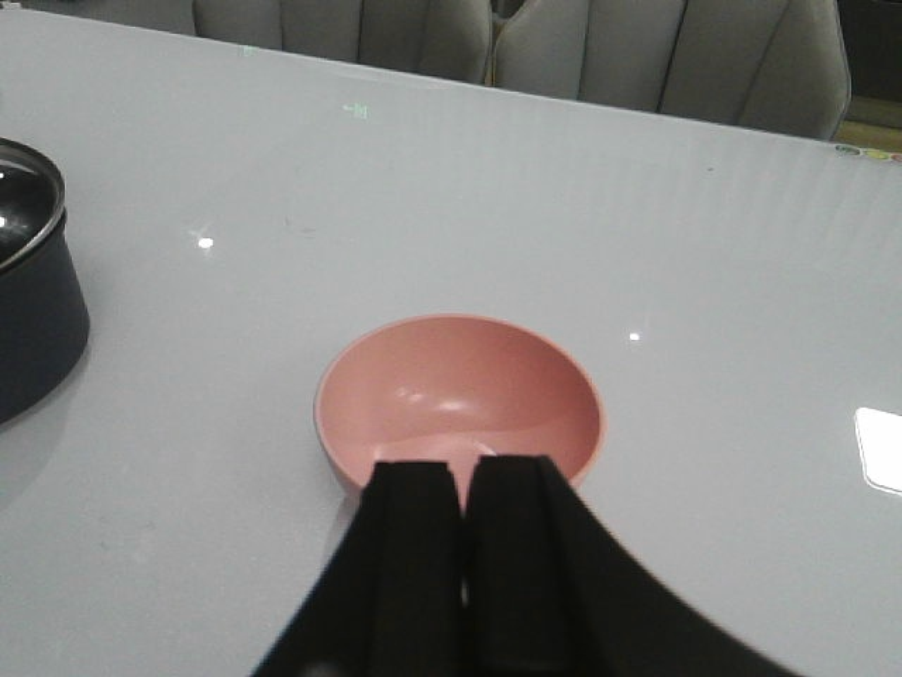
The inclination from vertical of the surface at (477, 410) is 55°.
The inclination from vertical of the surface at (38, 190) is 22°.
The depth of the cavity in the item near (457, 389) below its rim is 2 inches.
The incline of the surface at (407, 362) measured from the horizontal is 66°.
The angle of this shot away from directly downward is 51°.
